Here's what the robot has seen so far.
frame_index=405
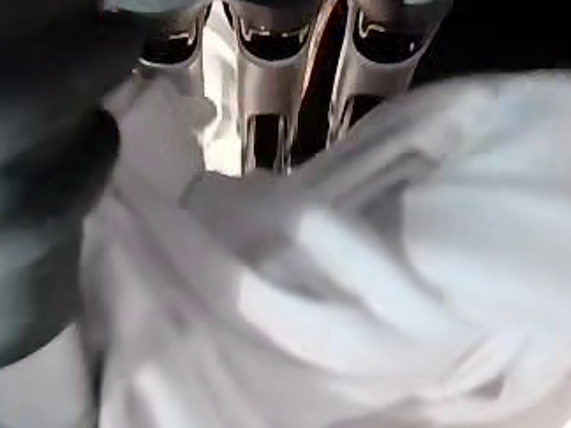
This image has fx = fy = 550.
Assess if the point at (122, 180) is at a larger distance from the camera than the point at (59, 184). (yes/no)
Yes
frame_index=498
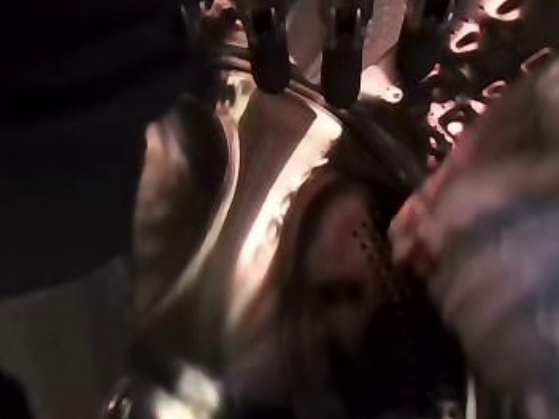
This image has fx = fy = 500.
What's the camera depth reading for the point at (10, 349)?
0.069 meters
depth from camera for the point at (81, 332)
0.072 meters
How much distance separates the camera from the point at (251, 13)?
0.142 meters
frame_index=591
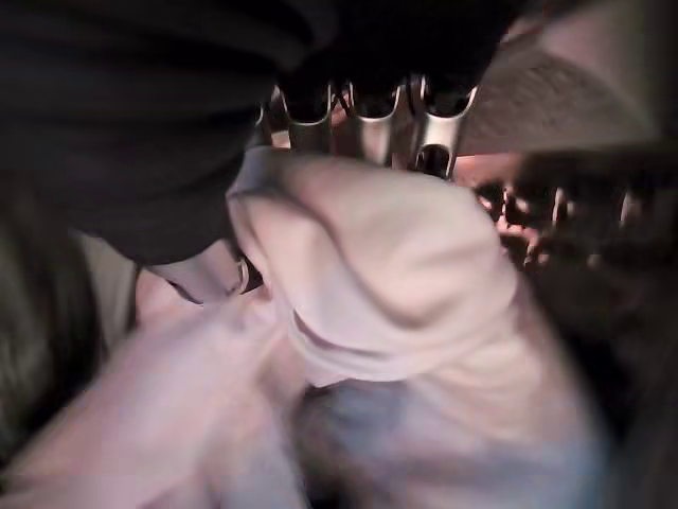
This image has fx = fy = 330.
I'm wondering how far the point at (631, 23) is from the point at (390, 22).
0.187 meters
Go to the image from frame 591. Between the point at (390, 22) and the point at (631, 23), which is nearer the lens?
The point at (390, 22)
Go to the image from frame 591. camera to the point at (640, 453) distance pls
0.119 meters
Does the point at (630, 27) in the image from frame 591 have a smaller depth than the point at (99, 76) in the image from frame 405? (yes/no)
No
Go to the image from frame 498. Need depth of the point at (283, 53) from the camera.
0.158 meters
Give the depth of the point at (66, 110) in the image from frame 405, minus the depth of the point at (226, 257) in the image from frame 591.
-0.027 meters
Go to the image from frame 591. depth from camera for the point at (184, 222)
0.070 meters
